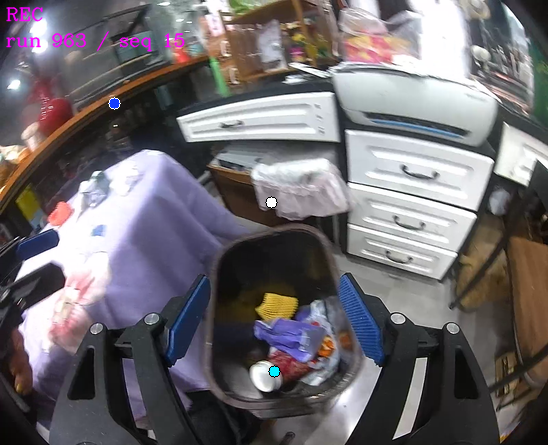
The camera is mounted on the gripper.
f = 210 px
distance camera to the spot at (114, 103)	657 millimeters
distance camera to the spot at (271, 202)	830 millimeters
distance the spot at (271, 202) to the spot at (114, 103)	902 millimeters
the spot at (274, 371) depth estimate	307 millimeters
